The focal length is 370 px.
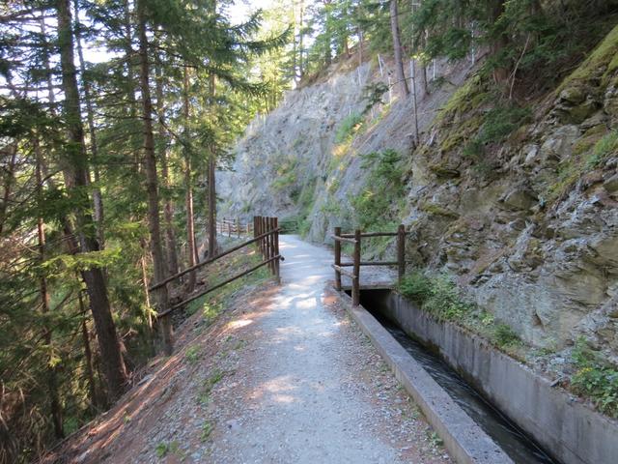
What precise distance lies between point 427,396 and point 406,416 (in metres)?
0.30

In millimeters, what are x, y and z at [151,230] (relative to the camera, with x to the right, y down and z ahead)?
(-3260, -30, 7559)

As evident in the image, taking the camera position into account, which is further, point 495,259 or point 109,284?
point 109,284

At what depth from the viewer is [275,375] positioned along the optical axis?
4.84 m

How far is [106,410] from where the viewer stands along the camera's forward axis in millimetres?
8281

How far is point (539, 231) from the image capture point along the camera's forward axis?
545 cm

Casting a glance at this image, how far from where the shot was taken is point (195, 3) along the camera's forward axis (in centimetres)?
975

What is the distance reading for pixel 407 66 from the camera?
23062 mm

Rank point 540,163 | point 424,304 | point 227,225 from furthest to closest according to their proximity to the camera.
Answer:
point 227,225, point 424,304, point 540,163

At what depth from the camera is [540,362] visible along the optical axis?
4.66 metres

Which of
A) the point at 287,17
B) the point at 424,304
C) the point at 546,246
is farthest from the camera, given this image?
the point at 287,17

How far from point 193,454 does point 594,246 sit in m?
5.06

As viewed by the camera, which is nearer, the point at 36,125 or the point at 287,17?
the point at 36,125

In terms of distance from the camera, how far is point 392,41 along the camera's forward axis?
57.1ft

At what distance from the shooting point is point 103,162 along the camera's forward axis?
6676 millimetres

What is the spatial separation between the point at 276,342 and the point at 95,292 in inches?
172

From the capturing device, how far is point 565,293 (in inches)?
186

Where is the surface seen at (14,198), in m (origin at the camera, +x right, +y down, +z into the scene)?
(-6.07, -0.69, 7.55)

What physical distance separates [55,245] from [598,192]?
32.6 ft

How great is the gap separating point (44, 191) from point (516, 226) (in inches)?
307

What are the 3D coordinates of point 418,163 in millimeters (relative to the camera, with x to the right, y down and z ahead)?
(3102, -1927, 10359)

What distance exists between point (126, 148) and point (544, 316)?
9.48 metres

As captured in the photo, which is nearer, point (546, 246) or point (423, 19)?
point (546, 246)
